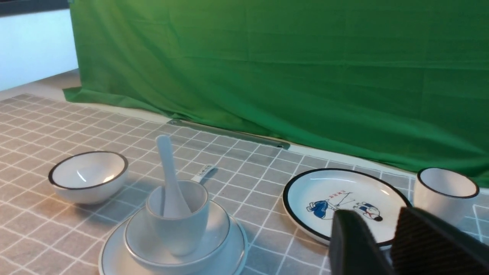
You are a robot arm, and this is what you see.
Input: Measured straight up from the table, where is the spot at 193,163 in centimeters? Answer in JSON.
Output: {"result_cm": 0.0}
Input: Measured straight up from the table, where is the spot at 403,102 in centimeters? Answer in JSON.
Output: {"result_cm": 12.1}
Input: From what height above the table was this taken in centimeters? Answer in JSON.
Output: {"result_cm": 34.6}
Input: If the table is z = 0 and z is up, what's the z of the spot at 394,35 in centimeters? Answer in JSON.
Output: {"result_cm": 23.2}
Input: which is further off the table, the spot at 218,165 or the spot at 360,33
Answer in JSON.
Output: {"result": "spot at 360,33"}
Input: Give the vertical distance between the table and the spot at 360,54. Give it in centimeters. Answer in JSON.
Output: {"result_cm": 19.4}
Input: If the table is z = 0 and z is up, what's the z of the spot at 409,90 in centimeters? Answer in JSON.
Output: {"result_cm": 14.3}
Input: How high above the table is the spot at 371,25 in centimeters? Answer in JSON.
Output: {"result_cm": 24.4}
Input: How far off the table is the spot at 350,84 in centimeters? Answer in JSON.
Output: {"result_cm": 13.7}
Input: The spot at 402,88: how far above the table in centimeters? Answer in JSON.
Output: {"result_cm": 14.4}
